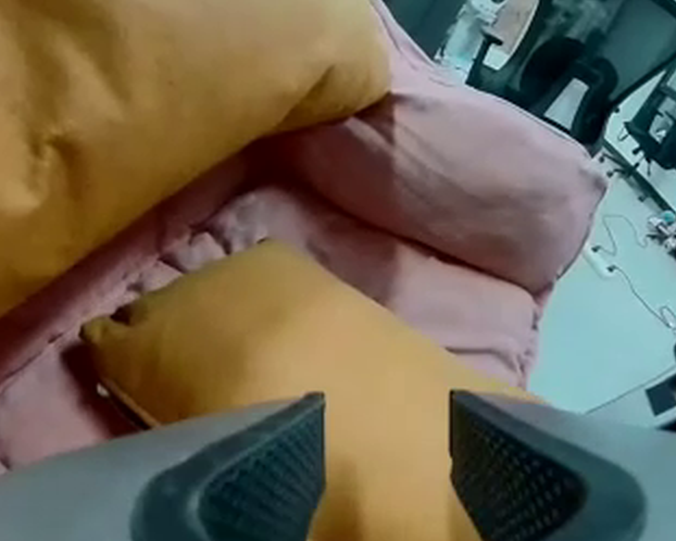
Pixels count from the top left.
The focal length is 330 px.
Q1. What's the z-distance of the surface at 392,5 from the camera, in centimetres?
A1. 63.7

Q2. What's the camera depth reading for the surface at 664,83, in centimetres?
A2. 217.7

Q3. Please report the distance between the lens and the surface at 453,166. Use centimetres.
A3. 28.1

